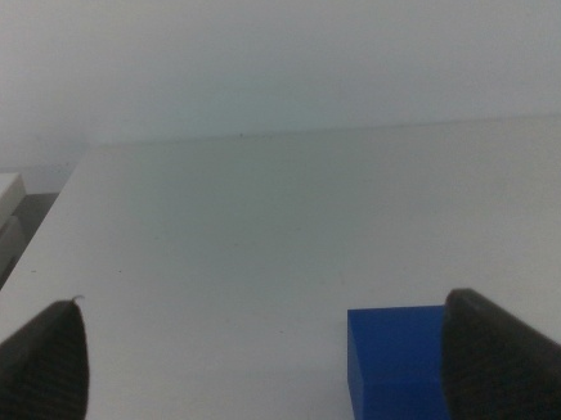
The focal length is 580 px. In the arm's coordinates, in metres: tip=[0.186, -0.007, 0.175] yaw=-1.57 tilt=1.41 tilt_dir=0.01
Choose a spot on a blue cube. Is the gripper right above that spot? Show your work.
Blue cube: pixel (396, 361)
Where the gripper would land: below the picture
Error right in the picture ≈ 0.062 m
Error up in the picture ≈ 0.108 m
Picture right, in the arm's axes = (cos(yaw), sin(yaw)) = (cos(-1.57), sin(-1.57)) = (0.001, -1.000)
Picture up, in the arm's axes = (-sin(yaw), cos(yaw)) = (1.000, 0.001)
Move = error right * picture right + error up * picture up = 0.062 * (0.001, -1.000) + 0.108 * (1.000, 0.001) = (0.108, -0.062) m
Goal = tip + move = (0.186, -0.007) + (0.108, -0.062) = (0.294, -0.069) m
Distance to move = sqrt(0.108^2 + (-0.062)^2) = 0.125 m
Lined up (within 0.02 m)? 0.125 >= 0.02, so no
